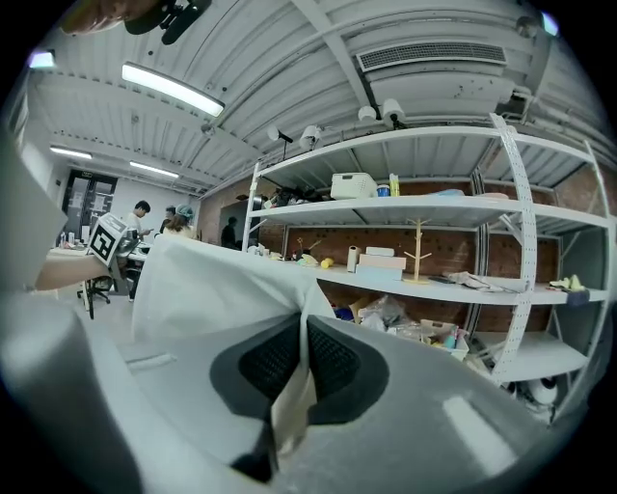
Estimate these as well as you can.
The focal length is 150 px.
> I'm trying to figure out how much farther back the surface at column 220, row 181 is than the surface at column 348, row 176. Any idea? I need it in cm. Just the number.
273.9
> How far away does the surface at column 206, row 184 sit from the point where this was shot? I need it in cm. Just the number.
363.6
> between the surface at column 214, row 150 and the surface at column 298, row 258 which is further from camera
surface at column 214, row 150
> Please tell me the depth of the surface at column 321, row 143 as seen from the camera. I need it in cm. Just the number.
107.8
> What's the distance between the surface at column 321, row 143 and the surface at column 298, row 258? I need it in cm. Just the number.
99.3
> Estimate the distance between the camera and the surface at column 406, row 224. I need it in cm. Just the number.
106.7
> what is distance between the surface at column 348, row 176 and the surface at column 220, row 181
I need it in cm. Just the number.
402.2
